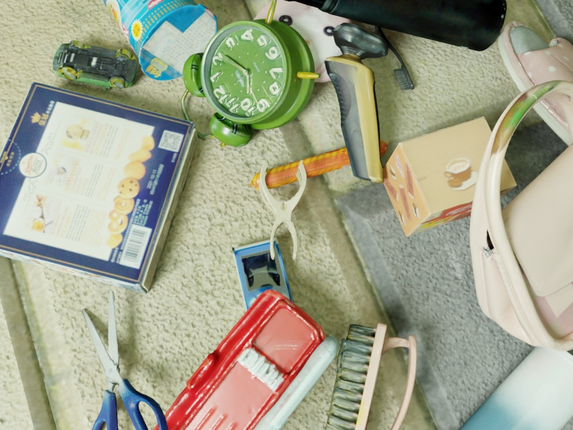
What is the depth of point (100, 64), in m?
0.622
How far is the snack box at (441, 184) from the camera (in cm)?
58.7
